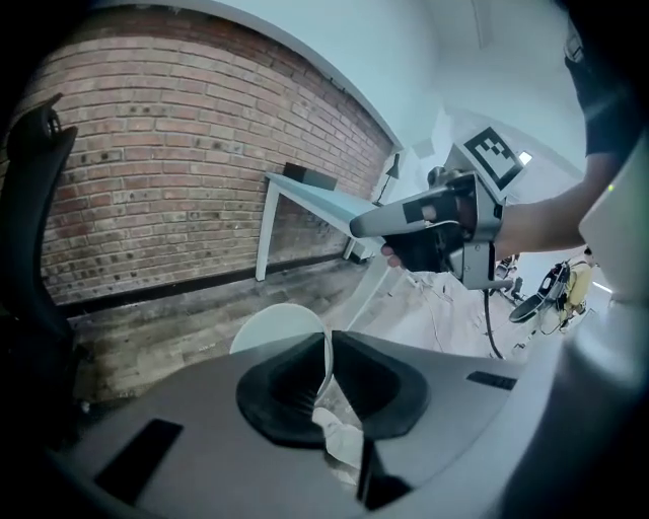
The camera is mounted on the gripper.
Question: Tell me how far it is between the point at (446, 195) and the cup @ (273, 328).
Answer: 18.8 cm

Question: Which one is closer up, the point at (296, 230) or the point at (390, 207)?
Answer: the point at (390, 207)

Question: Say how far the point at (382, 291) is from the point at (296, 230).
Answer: 108.4 cm

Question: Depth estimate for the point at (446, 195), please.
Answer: 11.1 cm

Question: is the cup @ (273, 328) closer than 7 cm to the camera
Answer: no

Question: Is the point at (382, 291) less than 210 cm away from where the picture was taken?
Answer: yes

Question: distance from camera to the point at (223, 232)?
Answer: 77.9 cm

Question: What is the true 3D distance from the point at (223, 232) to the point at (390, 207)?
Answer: 92.1 cm

